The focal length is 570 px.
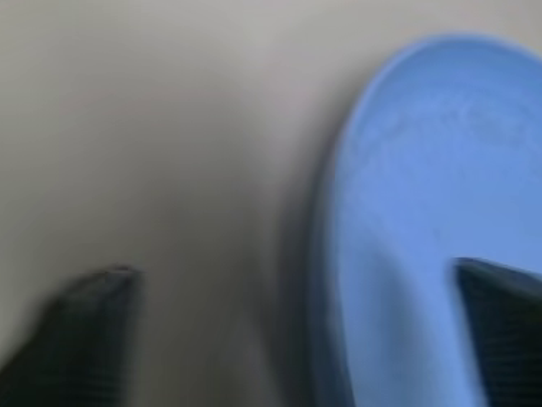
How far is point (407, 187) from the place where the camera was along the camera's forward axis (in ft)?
0.541

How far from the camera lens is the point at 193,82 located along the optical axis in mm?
139

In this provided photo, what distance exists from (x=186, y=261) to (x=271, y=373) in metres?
0.030

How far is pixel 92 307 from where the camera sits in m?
0.076

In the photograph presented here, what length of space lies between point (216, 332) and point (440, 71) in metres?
0.117

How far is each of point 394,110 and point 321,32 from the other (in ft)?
0.115

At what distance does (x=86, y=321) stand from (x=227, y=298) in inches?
1.98

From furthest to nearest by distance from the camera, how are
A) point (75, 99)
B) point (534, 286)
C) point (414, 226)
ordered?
point (414, 226) → point (75, 99) → point (534, 286)

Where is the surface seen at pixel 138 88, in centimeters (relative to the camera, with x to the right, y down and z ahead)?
(-3.0, -2.6, 12.9)

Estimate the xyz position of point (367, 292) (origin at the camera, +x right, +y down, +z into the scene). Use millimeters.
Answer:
(22, 21, 131)

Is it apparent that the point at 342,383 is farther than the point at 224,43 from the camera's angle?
No

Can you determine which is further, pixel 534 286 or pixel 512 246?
pixel 512 246

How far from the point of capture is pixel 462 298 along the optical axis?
0.334ft

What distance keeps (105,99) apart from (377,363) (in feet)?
0.265

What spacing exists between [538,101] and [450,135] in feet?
0.162

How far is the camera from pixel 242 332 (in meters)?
0.118

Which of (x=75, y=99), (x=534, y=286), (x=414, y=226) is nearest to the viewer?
(x=534, y=286)

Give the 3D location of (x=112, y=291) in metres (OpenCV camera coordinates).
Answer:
(-0.023, 0.013, 0.082)

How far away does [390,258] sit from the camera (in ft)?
0.460

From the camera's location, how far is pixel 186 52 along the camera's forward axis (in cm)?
14.3

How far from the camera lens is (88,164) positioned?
115mm

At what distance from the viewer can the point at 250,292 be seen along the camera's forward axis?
0.410 ft

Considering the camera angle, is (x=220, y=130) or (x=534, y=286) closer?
(x=534, y=286)
